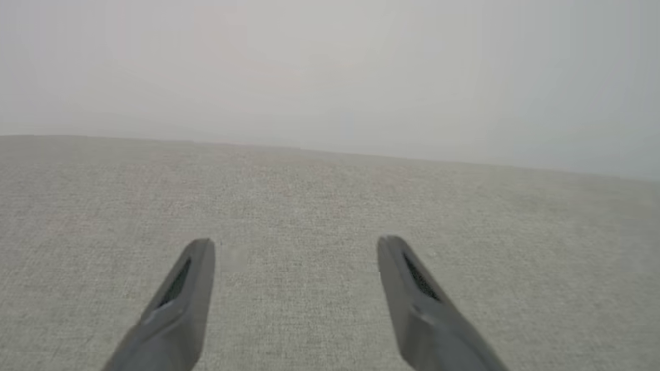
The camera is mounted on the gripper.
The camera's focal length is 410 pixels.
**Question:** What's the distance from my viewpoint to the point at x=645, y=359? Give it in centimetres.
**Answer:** 23.1

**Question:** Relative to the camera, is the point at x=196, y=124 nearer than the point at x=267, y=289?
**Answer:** No

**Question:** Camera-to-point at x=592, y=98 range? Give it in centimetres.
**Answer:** 62.3

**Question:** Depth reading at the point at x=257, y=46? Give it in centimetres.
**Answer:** 51.1

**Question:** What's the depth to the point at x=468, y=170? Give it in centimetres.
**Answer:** 41.6

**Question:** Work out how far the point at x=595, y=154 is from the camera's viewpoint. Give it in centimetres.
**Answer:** 68.2

